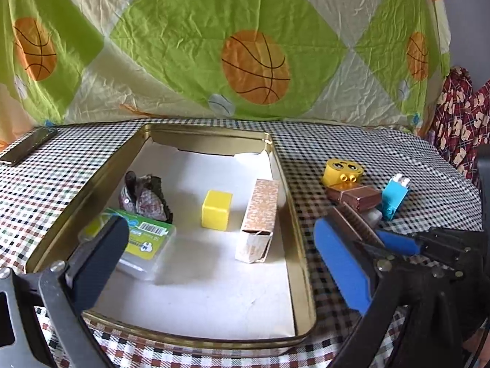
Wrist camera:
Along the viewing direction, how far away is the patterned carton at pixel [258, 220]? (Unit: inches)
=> 6.7
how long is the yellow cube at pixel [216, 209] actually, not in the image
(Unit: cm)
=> 3.9
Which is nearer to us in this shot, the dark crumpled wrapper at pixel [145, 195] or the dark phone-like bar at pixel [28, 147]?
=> dark crumpled wrapper
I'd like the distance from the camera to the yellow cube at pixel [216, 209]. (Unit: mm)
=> 205
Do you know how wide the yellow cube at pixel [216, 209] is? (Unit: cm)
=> 2.6
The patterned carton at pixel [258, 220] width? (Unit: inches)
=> 1.0
